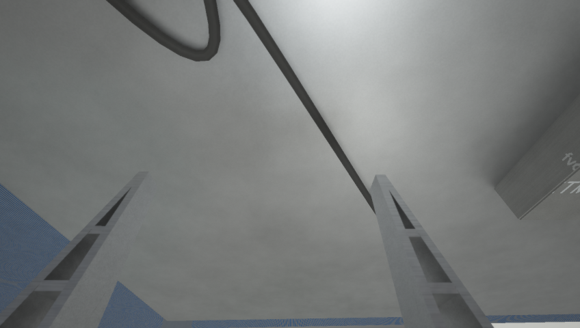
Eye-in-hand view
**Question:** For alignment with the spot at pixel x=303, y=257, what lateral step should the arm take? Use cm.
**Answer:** Right by 2.7 centimeters

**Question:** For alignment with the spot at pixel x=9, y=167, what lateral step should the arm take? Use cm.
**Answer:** Left by 19.4 centimeters

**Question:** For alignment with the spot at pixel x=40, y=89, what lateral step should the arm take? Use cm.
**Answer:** Left by 12.9 centimeters

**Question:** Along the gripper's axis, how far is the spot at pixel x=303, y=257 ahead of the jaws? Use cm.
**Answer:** 5.3 centimeters

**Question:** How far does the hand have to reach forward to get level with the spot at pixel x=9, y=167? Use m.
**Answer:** 0.054 meters

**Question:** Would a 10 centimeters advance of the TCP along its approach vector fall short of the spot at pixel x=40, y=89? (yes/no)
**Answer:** No

